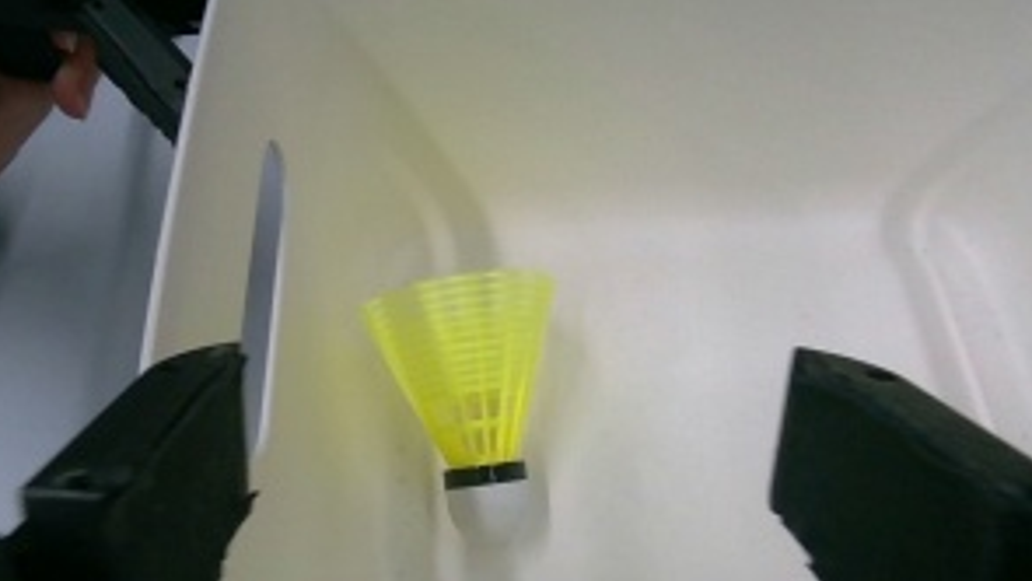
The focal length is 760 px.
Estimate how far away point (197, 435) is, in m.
0.082
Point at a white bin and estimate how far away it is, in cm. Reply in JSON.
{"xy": [673, 85], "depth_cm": 25.2}
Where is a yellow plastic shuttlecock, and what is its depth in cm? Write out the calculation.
Position in the image: (477, 376)
Endpoints: (454, 279), (485, 465)
Apparent size = sqrt((485 - 454)^2 + (465 - 279)^2) = 189 px
True size ≈ 5.8 cm
Distance from the camera = focal length * true size / apparent size = 760 * 5.8 / 189 = 23.3 cm
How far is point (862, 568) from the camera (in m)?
0.084
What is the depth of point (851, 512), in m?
0.085
